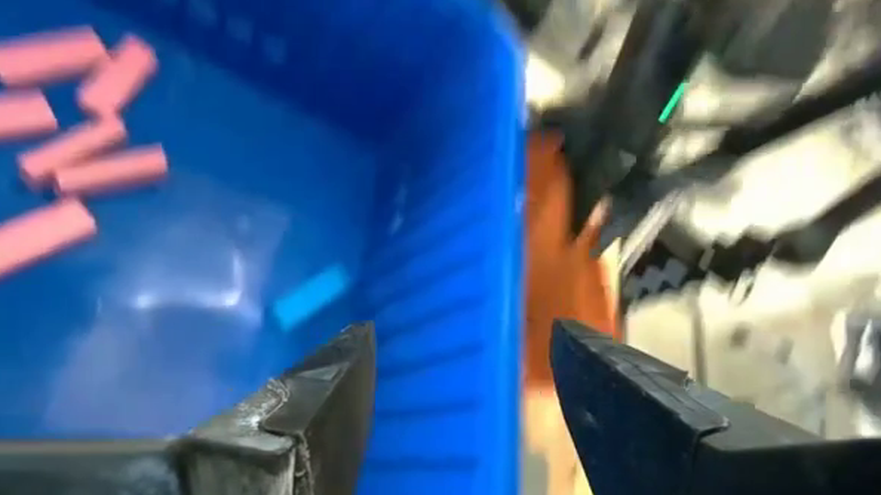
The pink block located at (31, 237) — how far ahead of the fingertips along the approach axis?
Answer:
Around 7.8 in forward.
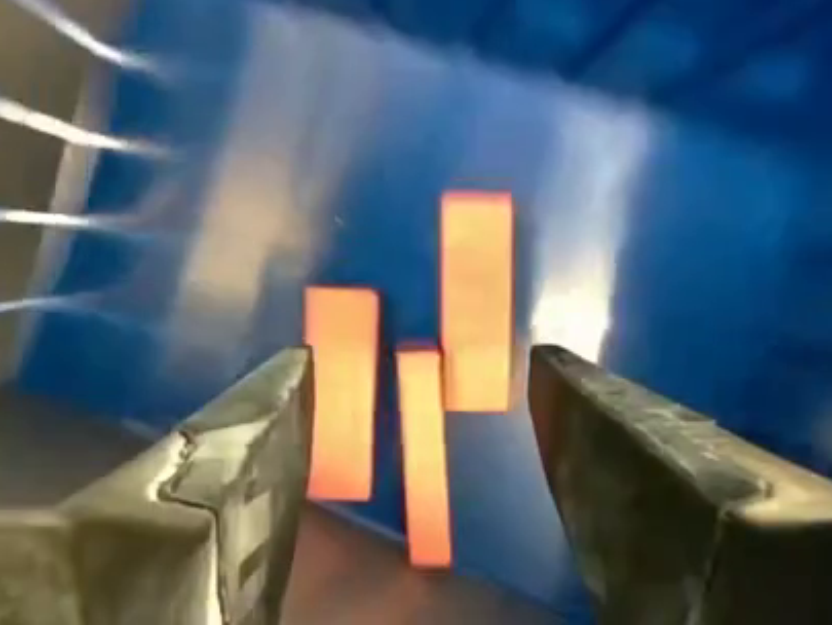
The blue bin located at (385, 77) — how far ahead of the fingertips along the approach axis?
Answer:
Around 6.0 in forward.
